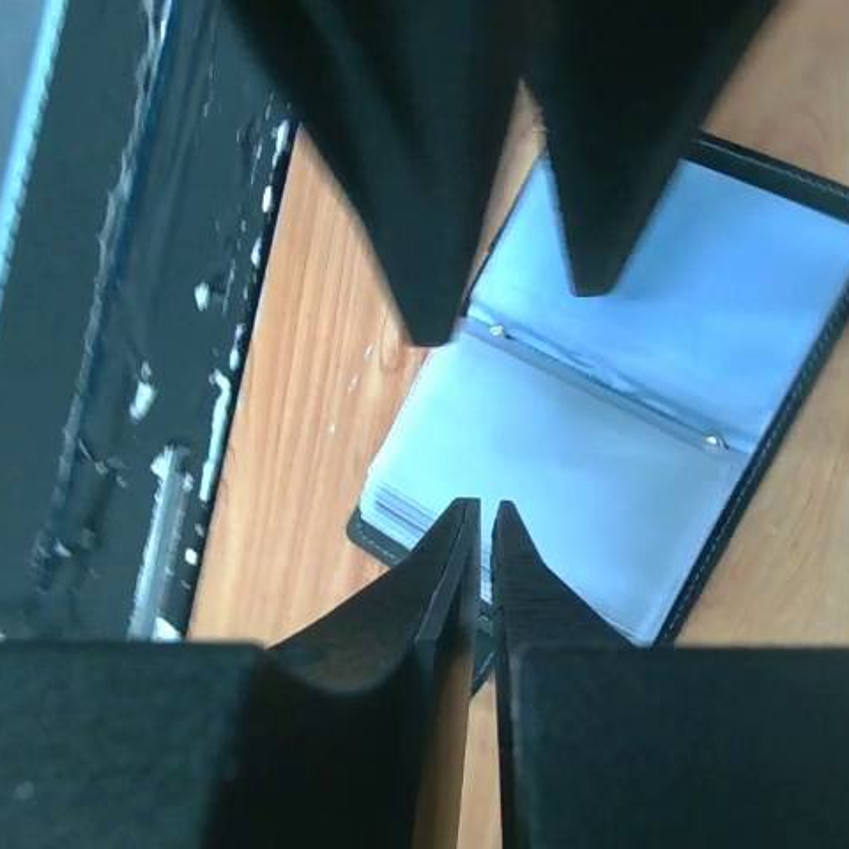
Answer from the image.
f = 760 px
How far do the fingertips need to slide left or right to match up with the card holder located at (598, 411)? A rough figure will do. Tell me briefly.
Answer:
Best guess: 30 millimetres right.
